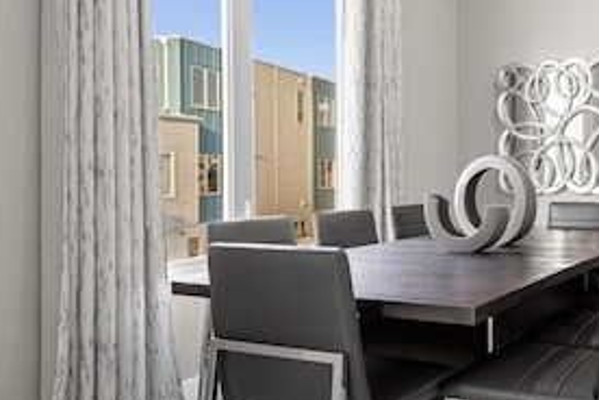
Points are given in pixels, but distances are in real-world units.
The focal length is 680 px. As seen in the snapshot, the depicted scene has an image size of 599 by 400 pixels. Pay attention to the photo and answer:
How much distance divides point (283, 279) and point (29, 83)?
5.03 ft

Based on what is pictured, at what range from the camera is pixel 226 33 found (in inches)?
144

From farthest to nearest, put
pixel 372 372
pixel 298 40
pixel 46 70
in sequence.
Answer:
pixel 298 40
pixel 46 70
pixel 372 372

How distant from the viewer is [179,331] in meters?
3.31

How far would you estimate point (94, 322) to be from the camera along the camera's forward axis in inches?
106

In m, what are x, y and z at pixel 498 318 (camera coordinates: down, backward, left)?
(0.35, -1.97, -0.59)

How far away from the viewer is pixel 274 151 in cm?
396

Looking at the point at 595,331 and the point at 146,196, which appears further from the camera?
the point at 146,196

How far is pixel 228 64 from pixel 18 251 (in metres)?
1.48

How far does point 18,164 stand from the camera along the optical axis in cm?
266

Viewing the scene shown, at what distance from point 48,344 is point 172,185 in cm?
100

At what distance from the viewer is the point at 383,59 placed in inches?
168

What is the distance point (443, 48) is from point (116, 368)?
3.57 m

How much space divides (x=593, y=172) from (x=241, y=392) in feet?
12.0

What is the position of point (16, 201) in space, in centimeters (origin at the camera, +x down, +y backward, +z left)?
(1, -265, 96)

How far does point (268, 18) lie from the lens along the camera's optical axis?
393 cm

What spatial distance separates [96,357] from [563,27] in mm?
3875

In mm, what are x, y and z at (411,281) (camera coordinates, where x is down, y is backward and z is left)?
(219, -1812, -304)

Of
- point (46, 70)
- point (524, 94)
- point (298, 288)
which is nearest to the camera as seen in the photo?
point (298, 288)

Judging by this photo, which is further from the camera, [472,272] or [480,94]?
[480,94]

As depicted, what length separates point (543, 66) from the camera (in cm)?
488

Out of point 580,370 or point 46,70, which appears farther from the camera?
point 46,70

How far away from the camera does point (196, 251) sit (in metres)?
3.55
